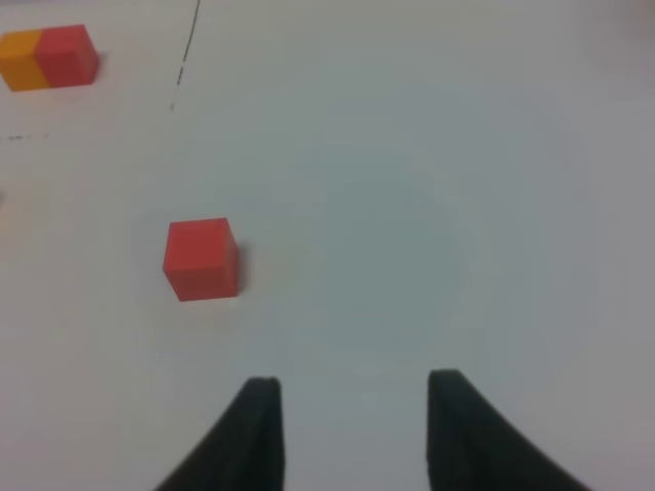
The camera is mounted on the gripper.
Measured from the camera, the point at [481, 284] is 39.6 centimetres away.
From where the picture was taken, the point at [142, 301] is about 41.1 centimetres away.
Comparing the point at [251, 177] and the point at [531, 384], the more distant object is the point at [251, 177].
